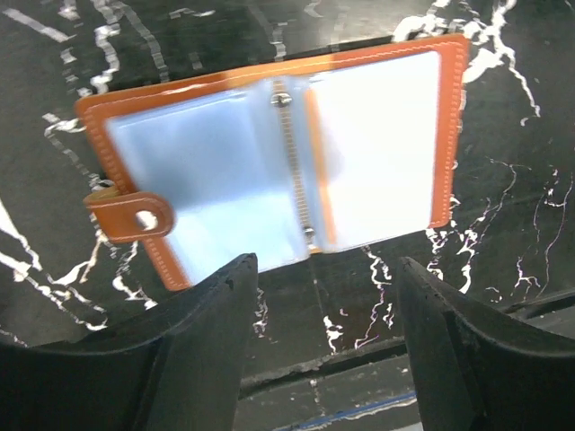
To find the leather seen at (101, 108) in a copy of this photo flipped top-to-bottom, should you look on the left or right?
left
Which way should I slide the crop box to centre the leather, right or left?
left
